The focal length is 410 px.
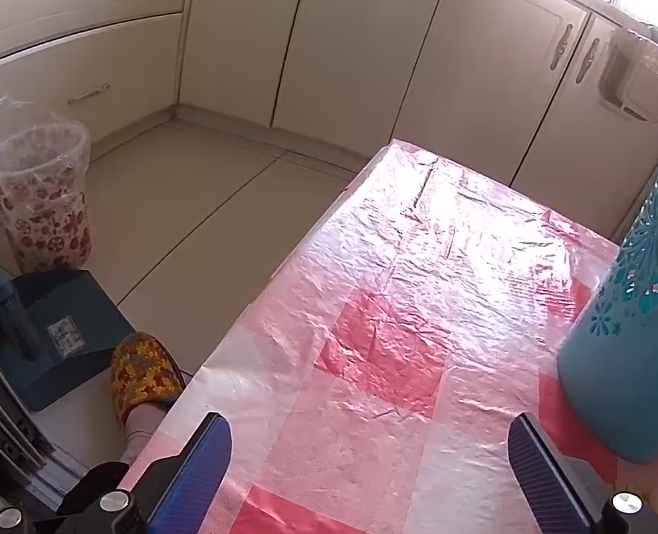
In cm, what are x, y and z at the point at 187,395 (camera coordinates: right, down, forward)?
(-5.1, 4.4, 13.5)

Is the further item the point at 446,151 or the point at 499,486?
the point at 446,151

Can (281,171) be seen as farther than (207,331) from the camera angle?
Yes

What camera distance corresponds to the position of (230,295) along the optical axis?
77.7 centimetres

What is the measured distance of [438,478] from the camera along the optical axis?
0.134 meters

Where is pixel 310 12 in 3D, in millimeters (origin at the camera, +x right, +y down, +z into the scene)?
(-65, -704, 969)

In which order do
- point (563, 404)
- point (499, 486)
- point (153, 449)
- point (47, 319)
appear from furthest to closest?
point (47, 319) → point (563, 404) → point (499, 486) → point (153, 449)

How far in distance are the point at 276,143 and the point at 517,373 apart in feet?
3.877

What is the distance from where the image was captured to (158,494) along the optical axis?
0.073 metres

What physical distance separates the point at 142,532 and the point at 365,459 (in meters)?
0.090

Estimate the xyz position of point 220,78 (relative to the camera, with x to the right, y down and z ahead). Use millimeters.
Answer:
(-349, -598, 1166)

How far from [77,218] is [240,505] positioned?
0.736 m

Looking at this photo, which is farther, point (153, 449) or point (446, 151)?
point (446, 151)

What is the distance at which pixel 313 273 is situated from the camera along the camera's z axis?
0.650 ft

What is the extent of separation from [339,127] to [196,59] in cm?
52.5

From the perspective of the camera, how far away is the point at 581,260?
0.295m

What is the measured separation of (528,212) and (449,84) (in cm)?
79.0

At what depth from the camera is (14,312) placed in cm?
38.9

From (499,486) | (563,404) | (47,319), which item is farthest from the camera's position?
(47,319)

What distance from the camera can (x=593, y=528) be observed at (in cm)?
5.4

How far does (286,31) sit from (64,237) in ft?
2.614

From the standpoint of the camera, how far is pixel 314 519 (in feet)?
0.370

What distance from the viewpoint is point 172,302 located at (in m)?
0.732
